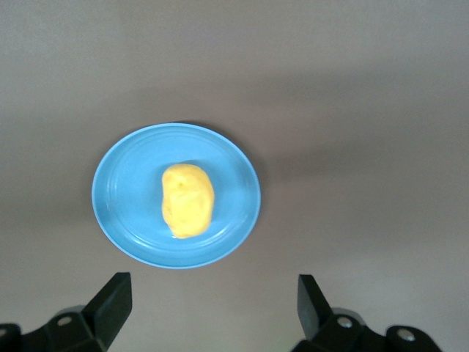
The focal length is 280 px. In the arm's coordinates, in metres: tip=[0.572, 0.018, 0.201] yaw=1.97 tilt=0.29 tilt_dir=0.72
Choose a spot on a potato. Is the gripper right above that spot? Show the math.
Potato: pixel (187, 188)
Where the gripper would land: (210, 164)
Gap right in the image ~ -0.026 m
Gap up in the image ~ -0.014 m
Image right, in the arm's axes = (cos(yaw), sin(yaw)) = (cos(1.97), sin(1.97)) = (-0.389, 0.921)
Image up, in the arm's axes = (-sin(yaw), cos(yaw)) = (-0.921, -0.389)
Move = gap right * image right + gap up * image up = -0.026 * (-0.389, 0.921) + (-0.014) * (-0.921, -0.389) = (0.023, -0.018) m
Goal = tip + move = (0.572, 0.018) + (0.023, -0.018) = (0.595, 0.000) m
Length of the move = sqrt(0.023**2 + (-0.018)**2) = 0.029 m
Lined up (within 0.02 m)? 0.029 >= 0.02, so no
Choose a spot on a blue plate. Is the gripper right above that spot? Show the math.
Blue plate: pixel (127, 188)
Where the gripper would land: (210, 164)
Gap right in the image ~ -0.103 m
Gap up in the image ~ -0.027 m
Image right, in the arm's axes = (cos(yaw), sin(yaw)) = (cos(1.97), sin(1.97)) = (-0.389, 0.921)
Image up, in the arm's axes = (-sin(yaw), cos(yaw)) = (-0.921, -0.389)
Move = gap right * image right + gap up * image up = -0.103 * (-0.389, 0.921) + (-0.027) * (-0.921, -0.389) = (0.065, -0.084) m
Goal = tip + move = (0.572, 0.018) + (0.065, -0.084) = (0.637, -0.066) m
Length of the move = sqrt(0.065**2 + (-0.084)**2) = 0.106 m
Lined up (within 0.02 m)? 0.106 >= 0.02, so no
